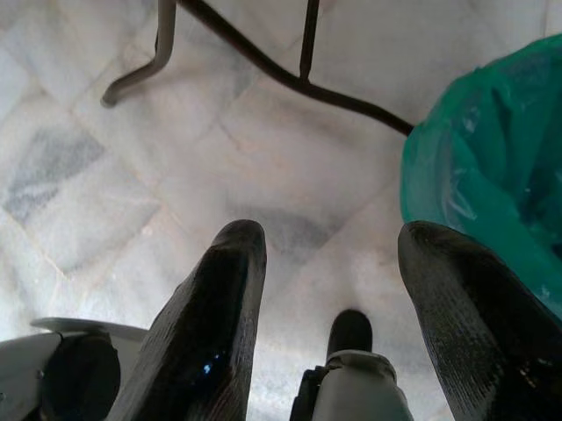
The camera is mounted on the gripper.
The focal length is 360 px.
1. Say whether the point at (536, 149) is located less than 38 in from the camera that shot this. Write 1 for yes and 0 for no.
1
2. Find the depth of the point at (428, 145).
The point at (428, 145) sits about 38.1 cm away.
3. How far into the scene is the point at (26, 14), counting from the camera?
About 85.6 cm from the camera.
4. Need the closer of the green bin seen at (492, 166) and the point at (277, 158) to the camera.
Closer: the green bin seen at (492, 166)
